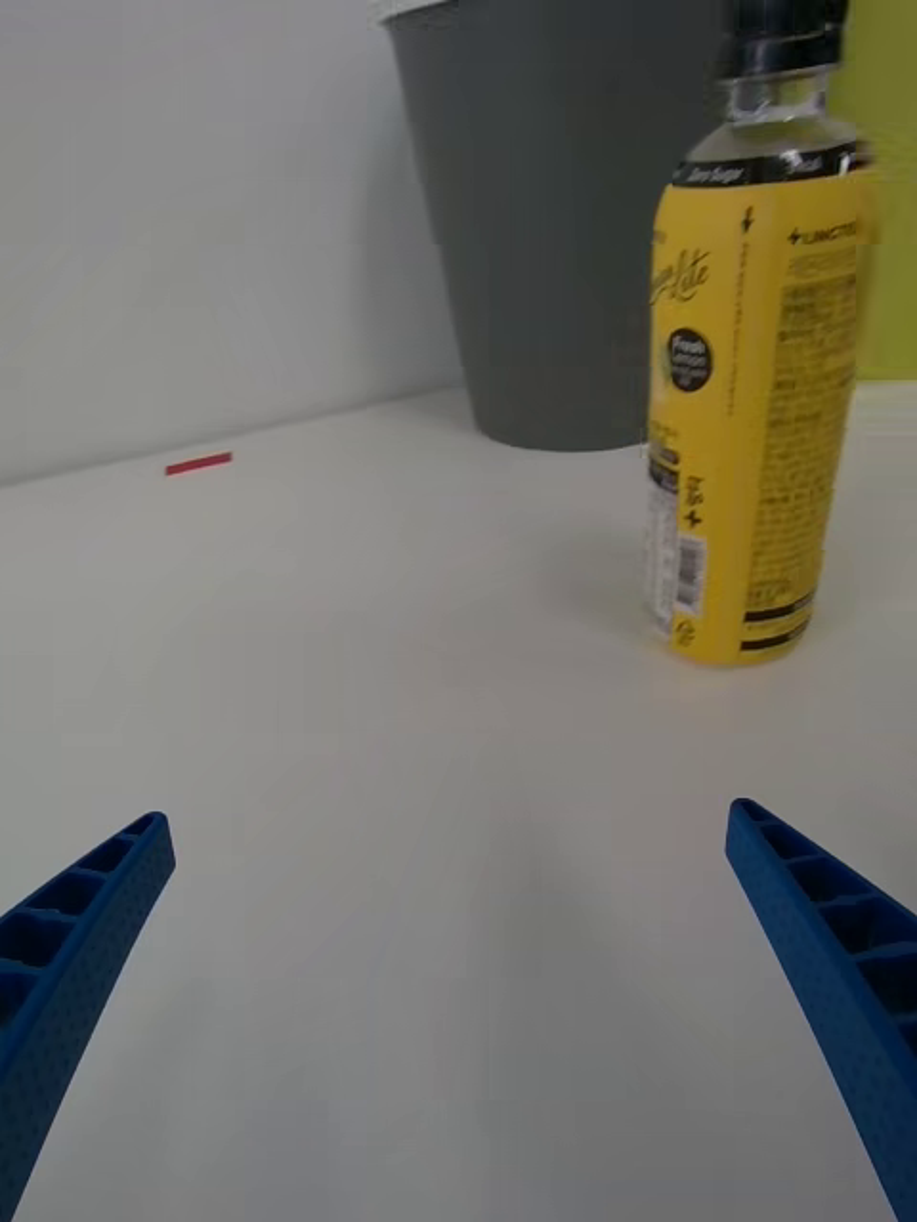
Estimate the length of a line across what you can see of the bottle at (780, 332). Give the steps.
Physical size: about 5.8 cm
Edges: (652, 327), (854, 335)
Apparent size = sqrt((854 - 652)^2 + (335 - 327)^2) = 202 px
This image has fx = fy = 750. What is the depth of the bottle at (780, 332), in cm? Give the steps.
Distance from the camera = focal length * physical size / apparent size = 750 * 5.8 / 202 = 21.5 cm
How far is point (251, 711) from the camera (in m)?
0.295
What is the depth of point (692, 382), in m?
0.230
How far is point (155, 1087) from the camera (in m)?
0.181
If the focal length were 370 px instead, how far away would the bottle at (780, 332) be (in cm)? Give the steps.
Distance from the camera = focal length * physical size / apparent size = 370 * 5.8 / 202 = 10.6 cm
